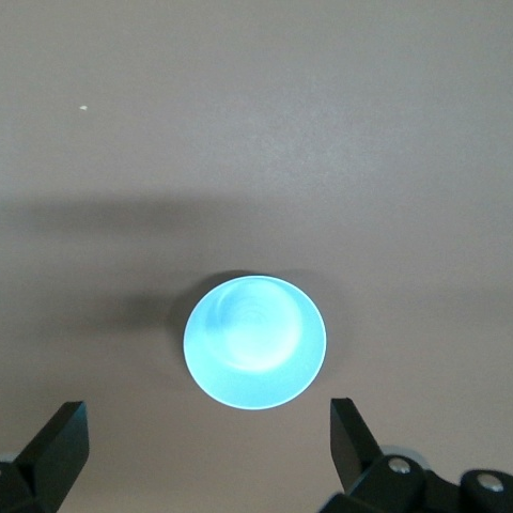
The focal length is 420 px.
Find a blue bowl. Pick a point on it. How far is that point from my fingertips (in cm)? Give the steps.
Where the fingertips would meet: pixel (209, 408), depth ≈ 16.4 cm
Blue bowl: pixel (253, 333), depth ≈ 39.0 cm
Forward = object depth − fingertip depth = 39.0 − 16.4 = 22.6 cm
Right of the fingertips ≈ 2.7 cm
Down from the fingertips ≈ 1.2 cm
Straight-line distance = √(forward² + right² + down²) = √(22.6² + 2.7² + 1.2²) = 22.8 cm
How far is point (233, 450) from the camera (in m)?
0.416
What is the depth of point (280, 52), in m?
0.339
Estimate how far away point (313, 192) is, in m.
0.363
